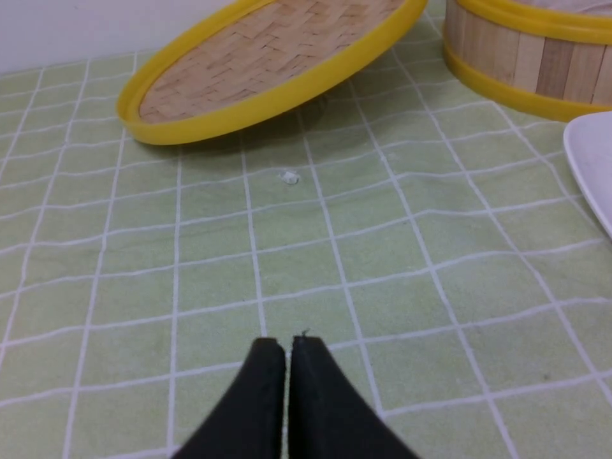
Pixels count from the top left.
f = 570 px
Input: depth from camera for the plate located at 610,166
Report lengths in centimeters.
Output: Its depth is about 36.0 cm.
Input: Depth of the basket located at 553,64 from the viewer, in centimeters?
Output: Roughly 40.2 cm.
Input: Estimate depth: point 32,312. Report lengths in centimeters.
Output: Estimated at 33.0 cm.
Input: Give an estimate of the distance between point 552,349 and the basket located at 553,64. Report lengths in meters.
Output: That's roughly 0.215 m.
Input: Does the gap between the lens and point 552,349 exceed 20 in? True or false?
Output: False
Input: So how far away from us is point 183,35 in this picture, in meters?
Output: That's 0.566 m.
